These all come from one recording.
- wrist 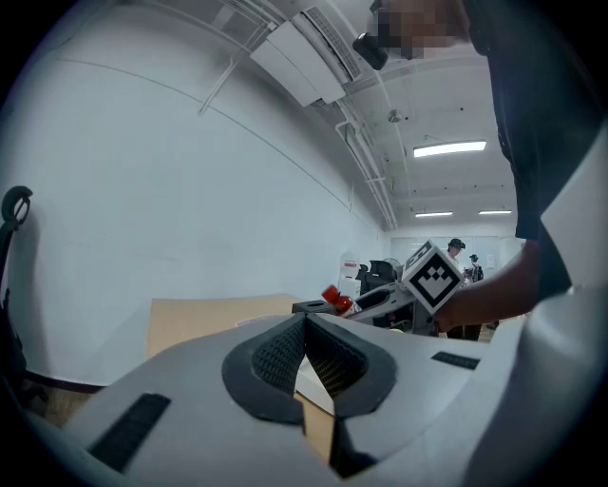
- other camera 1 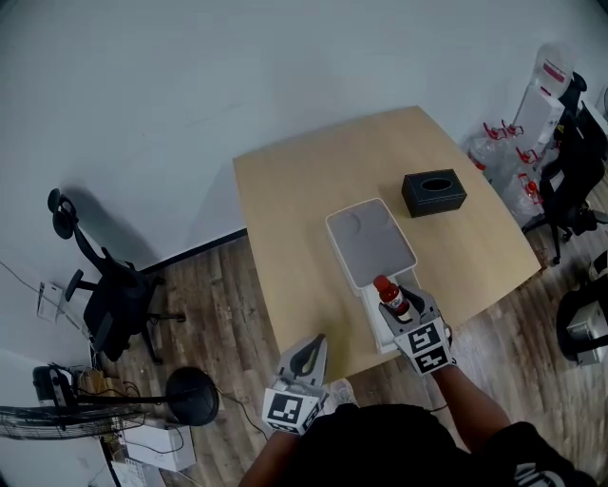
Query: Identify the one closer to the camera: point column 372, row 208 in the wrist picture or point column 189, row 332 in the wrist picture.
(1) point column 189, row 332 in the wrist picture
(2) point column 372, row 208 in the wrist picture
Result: 1
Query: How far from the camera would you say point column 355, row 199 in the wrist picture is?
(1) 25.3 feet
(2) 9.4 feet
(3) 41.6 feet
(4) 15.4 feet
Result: 2
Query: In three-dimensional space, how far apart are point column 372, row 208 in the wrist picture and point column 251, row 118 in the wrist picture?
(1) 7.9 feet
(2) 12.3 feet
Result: 2
